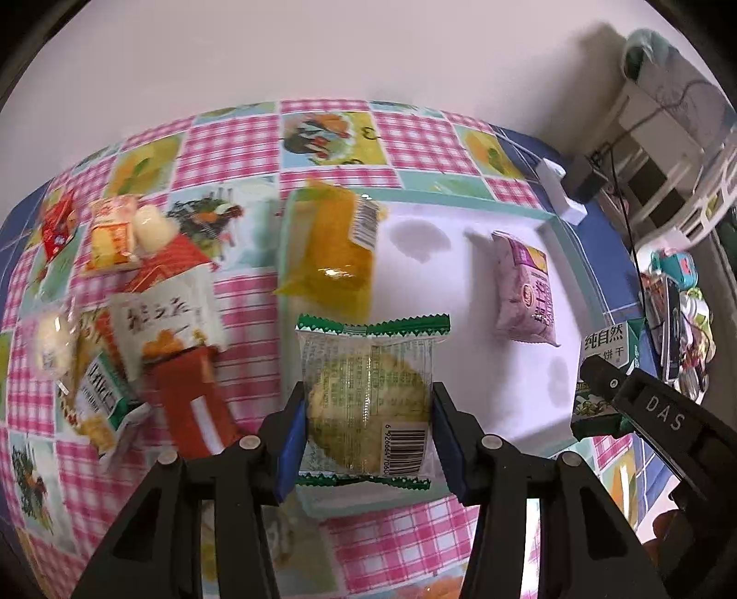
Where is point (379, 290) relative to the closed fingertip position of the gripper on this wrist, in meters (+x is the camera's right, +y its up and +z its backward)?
(0.009, 0.054, -0.078)

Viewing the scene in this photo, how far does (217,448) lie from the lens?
12.9cm

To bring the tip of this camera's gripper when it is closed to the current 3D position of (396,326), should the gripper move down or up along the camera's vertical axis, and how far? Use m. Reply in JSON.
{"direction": "up", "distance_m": 0.031}

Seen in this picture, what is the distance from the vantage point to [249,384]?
17.0 cm

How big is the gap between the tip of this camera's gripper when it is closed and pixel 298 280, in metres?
0.076

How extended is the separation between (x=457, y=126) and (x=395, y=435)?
1.390ft

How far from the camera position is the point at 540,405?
192mm

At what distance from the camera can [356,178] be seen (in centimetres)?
26.1

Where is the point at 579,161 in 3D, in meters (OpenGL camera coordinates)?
(0.287, 0.210, -0.259)

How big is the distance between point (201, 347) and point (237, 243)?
0.093 meters

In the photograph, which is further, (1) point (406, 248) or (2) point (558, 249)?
(2) point (558, 249)

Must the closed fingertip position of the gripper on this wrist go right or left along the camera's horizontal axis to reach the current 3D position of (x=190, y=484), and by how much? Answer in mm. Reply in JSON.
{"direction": "left", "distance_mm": 51}

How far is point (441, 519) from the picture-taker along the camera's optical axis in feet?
0.495

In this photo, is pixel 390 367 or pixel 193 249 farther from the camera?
pixel 193 249

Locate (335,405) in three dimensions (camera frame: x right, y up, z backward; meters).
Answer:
(-0.012, -0.033, -0.102)

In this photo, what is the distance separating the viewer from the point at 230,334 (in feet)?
0.590

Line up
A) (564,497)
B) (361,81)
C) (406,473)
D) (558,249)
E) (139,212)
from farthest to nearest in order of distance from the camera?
(361,81) → (558,249) → (139,212) → (406,473) → (564,497)

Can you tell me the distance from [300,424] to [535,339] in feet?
0.611

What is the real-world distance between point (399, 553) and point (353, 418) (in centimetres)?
12.5

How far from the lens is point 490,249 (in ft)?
0.817

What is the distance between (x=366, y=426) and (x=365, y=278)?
95mm

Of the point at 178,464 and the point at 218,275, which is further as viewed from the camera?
the point at 218,275

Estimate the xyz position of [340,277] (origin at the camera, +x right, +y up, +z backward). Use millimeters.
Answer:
(-16, 23, -163)

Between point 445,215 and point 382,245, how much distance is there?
0.076 m

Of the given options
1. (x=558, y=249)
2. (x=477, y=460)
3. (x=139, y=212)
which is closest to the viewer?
(x=477, y=460)

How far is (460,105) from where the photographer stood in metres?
0.356

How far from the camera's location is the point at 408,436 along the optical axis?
10.1 centimetres
